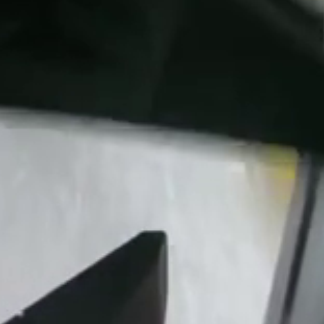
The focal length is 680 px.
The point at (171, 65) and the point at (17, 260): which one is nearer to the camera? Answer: point at (171, 65)
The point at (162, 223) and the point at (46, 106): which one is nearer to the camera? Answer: point at (46, 106)
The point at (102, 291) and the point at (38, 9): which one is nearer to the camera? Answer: point at (102, 291)
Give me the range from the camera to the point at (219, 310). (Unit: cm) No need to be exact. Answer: 43
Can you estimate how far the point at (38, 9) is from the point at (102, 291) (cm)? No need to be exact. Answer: 6
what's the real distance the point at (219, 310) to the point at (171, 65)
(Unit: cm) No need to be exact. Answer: 34
